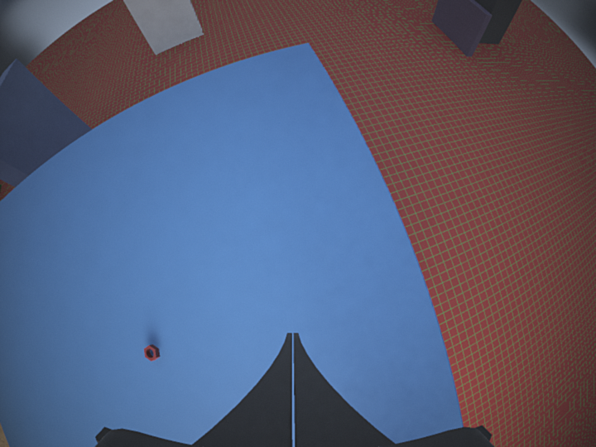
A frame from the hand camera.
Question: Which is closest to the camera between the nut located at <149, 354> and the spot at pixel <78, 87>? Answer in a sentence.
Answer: The nut located at <149, 354> is closer.

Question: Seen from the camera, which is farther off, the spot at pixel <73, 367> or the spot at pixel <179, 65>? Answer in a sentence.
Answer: The spot at pixel <179, 65> is farther.

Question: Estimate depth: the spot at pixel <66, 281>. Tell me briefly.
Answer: 27.1 cm.

